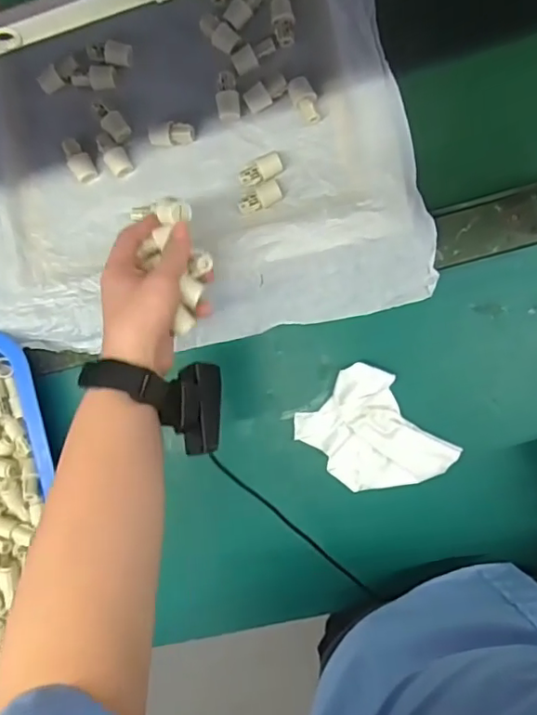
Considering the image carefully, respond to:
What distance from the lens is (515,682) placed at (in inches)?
11.93

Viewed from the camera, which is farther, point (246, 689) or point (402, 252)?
point (246, 689)

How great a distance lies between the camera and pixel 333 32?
542 millimetres

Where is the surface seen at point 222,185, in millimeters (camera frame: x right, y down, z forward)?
(-46, -173, 561)

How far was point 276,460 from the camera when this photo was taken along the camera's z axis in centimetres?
55.0

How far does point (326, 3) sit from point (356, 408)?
396 mm

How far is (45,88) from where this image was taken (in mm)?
578

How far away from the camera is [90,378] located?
40.2 cm

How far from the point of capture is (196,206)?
0.56 metres

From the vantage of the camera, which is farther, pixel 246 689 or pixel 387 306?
pixel 246 689

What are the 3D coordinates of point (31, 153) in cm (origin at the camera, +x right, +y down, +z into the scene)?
(-24.9, -21.4, 58.5)

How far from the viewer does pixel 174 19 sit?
0.56 meters

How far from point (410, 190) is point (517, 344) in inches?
7.03

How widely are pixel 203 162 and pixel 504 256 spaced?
0.31m

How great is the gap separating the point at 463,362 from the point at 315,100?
0.963ft

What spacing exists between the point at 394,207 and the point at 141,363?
28.2 cm

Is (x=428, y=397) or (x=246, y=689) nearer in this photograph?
(x=428, y=397)

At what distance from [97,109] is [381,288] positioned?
0.34 m

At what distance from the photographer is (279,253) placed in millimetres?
543

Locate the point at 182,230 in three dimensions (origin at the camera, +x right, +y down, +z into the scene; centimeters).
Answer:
(-7.0, -10.3, 45.3)

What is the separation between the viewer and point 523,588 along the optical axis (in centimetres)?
43.8
